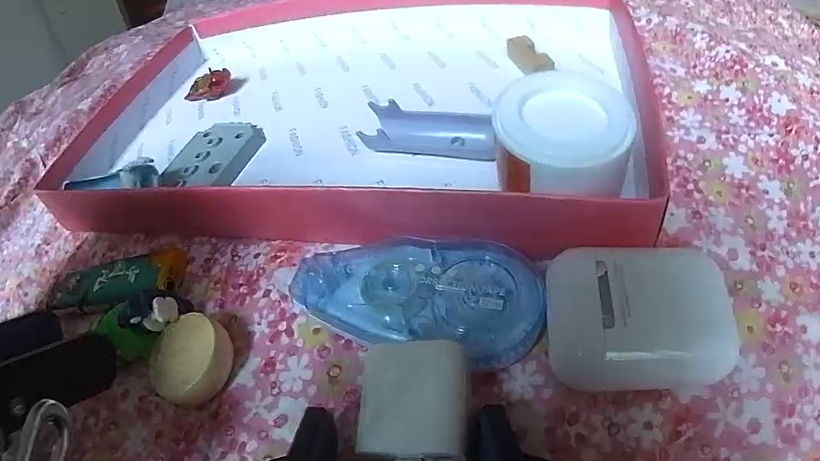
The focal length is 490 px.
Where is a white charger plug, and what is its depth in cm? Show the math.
Location: (413, 393)
Endpoints: (356, 429), (465, 435)
Size in pixels = sqrt((465 - 356)^2 + (435 - 429)^2) = 109 px
Real size ≈ 2.5 cm
Depth = focal length * real size / size in pixels = 490 * 2.5 / 109 = 11.2 cm
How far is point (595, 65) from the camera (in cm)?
20.7
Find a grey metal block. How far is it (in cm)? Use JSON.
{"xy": [214, 153], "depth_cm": 20.8}
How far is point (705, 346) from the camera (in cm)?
10.7
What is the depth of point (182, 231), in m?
0.187
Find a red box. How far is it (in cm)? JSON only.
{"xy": [344, 220], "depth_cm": 15.5}
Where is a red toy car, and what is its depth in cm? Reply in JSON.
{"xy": [212, 83], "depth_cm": 24.5}
